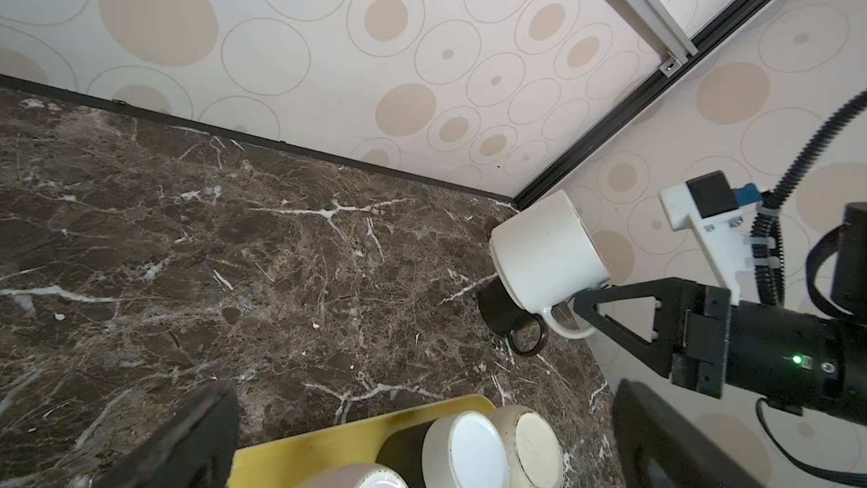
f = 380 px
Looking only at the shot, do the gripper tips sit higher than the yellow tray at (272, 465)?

yes

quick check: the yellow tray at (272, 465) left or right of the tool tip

left

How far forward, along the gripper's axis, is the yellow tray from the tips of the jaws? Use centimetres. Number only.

12.5

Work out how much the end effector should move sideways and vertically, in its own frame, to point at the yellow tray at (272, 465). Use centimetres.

12.6 left and 24.2 down

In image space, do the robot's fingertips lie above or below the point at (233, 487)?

above

